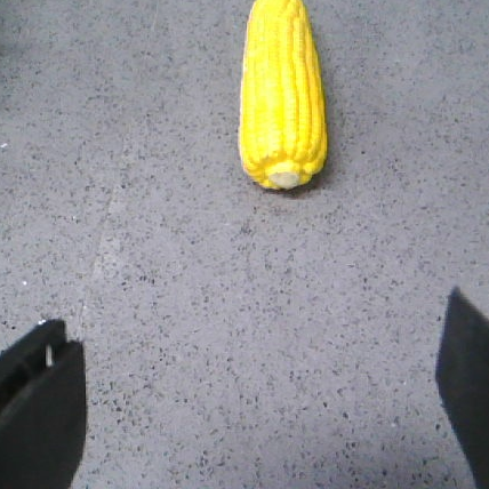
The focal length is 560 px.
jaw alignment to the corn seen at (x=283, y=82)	Right 17 millimeters and up 20 millimeters
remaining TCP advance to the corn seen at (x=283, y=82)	234 millimeters
